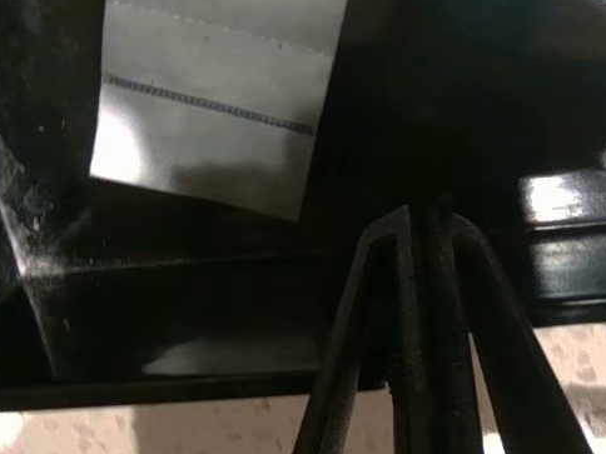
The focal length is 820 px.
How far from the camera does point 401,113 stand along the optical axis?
0.489 ft

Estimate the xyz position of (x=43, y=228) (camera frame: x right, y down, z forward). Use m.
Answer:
(-0.052, 0.000, 0.166)

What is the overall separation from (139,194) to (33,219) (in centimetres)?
2.3

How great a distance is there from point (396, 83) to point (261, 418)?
80 millimetres

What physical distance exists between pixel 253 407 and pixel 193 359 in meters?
0.047

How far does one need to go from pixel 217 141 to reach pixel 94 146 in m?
0.024

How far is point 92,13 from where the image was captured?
5.90 inches

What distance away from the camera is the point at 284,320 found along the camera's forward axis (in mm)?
142

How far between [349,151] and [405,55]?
0.021 m

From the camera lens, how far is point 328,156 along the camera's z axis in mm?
154

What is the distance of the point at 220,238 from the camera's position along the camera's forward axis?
163mm

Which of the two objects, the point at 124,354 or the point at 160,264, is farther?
the point at 160,264

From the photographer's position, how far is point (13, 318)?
6.14 inches

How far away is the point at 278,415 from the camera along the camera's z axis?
17.8 centimetres

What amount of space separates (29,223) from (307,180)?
57mm

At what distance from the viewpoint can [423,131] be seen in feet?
0.491

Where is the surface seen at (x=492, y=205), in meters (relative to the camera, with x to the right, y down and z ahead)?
(0.036, -0.004, 0.153)

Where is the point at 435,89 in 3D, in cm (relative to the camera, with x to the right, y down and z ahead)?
(2.4, -2.5, 14.6)

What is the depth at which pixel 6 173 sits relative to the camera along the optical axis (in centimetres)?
16.3
